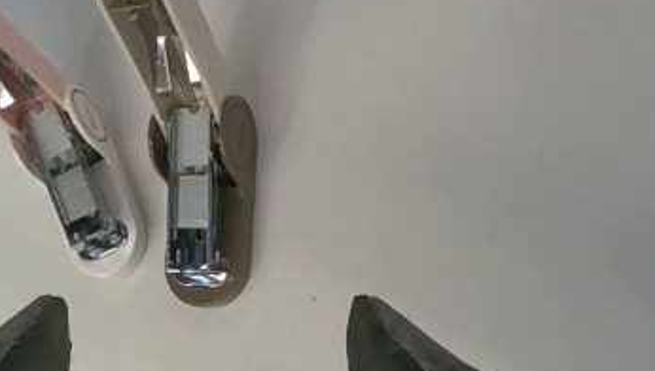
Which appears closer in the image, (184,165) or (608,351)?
(608,351)

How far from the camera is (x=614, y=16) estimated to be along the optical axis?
24.2cm

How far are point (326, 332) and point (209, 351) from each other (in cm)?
4.0

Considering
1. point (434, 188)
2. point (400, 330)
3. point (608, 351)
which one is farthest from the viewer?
point (434, 188)

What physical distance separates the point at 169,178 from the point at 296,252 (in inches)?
1.83

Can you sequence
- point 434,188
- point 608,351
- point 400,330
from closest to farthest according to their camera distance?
1. point 400,330
2. point 608,351
3. point 434,188

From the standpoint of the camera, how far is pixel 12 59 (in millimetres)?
249

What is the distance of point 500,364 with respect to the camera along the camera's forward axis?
230mm

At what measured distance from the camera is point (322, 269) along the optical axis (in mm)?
251

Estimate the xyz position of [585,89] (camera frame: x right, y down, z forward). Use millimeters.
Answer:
(71, -26, 240)

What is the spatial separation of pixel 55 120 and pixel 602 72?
6.69 inches

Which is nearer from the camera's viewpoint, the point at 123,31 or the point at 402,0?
the point at 123,31

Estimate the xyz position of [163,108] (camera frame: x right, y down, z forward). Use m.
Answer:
(-0.052, -0.024, 0.251)

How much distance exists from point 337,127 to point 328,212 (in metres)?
0.03

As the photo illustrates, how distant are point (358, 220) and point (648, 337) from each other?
84 millimetres

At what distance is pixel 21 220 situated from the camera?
29.1 cm

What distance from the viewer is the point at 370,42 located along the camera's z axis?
263 mm

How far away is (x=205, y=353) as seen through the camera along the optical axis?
0.843ft

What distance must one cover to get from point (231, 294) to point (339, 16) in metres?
0.10

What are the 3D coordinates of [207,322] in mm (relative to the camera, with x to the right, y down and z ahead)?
(-39, 44, 259)

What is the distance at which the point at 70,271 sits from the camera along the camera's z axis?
0.915ft

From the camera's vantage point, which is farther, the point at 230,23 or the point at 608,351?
the point at 230,23

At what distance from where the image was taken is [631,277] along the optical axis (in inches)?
8.87
